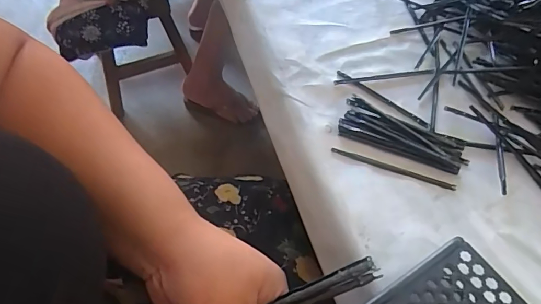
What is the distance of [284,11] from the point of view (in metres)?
0.602

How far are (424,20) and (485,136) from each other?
0.214m

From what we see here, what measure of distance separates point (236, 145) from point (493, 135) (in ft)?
2.491

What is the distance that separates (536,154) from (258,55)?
35.2 cm

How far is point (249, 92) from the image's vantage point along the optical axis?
1.128 metres

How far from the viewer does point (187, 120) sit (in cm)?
117.4

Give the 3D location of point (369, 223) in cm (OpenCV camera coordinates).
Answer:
(9.8, 7.0, 41.3)

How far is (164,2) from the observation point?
952 mm

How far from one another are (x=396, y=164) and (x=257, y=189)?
0.570 ft

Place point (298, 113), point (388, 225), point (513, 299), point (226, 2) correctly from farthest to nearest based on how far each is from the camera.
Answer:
point (226, 2) > point (298, 113) > point (388, 225) > point (513, 299)

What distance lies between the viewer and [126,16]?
86.5 cm

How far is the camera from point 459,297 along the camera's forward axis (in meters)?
0.293

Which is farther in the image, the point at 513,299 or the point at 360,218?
the point at 360,218

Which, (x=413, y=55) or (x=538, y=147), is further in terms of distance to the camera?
(x=413, y=55)

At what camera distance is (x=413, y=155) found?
0.450 m

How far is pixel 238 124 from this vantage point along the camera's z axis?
1.122m

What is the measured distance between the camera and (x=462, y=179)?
44.2 cm

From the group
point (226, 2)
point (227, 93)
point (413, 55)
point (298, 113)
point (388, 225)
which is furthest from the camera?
point (227, 93)

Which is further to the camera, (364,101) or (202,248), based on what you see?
(364,101)

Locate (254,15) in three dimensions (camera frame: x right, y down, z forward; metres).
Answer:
(-0.023, -0.196, 0.590)

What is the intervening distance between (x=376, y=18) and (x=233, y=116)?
587mm

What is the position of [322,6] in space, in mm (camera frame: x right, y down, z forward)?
(78, -220, 617)

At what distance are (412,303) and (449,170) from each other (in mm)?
196
